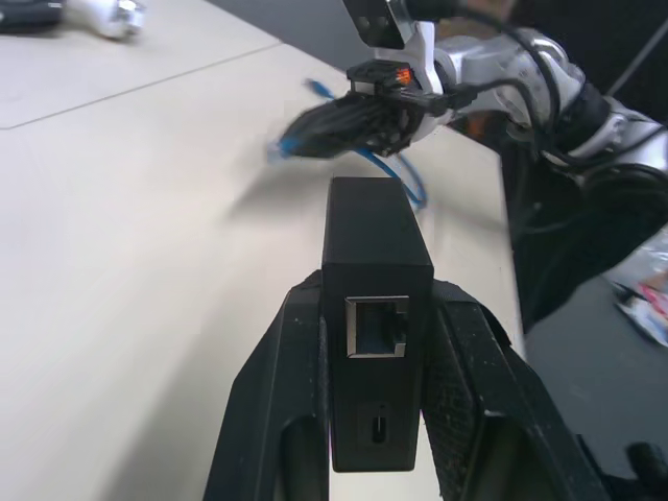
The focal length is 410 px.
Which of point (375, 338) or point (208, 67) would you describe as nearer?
point (375, 338)

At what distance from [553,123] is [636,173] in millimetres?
83

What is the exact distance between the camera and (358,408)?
0.081 metres

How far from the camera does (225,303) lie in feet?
0.731

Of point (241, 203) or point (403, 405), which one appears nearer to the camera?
point (403, 405)

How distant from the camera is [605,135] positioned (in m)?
0.348

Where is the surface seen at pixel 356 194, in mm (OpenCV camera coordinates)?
(6, -15, 107)

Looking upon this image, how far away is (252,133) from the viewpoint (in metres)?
0.361

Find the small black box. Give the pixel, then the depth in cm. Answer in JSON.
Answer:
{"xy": [377, 313], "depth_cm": 7.6}

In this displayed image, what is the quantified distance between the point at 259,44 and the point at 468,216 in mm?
363

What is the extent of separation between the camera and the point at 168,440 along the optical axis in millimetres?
163

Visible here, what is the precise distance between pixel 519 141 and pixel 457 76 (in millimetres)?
106

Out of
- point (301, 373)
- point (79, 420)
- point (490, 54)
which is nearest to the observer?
point (301, 373)

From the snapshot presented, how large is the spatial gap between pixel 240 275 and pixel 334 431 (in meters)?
0.170

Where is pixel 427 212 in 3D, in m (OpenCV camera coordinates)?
(0.086, -0.037, 0.381)

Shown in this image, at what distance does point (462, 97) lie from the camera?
11.98 inches

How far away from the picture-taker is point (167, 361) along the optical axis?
187 mm

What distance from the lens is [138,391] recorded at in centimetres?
17.2
